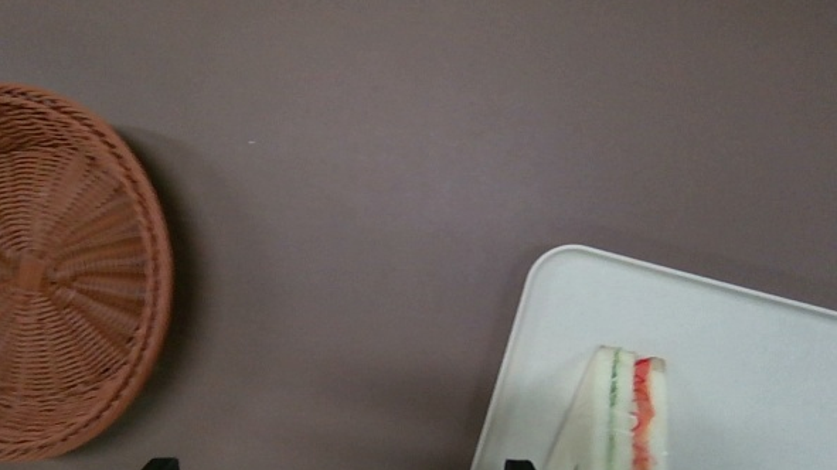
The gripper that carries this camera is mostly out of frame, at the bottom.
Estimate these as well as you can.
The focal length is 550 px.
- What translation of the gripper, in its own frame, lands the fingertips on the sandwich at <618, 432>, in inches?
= right: 6.4, then down: 2.7, then forward: 7.0
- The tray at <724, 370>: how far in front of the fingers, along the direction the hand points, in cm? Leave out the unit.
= 22.5
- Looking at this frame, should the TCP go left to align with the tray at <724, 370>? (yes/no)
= No.
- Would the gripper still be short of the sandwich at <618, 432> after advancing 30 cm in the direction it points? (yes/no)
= No.
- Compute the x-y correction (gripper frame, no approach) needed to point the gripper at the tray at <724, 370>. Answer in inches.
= right: 10.1, then down: 1.7
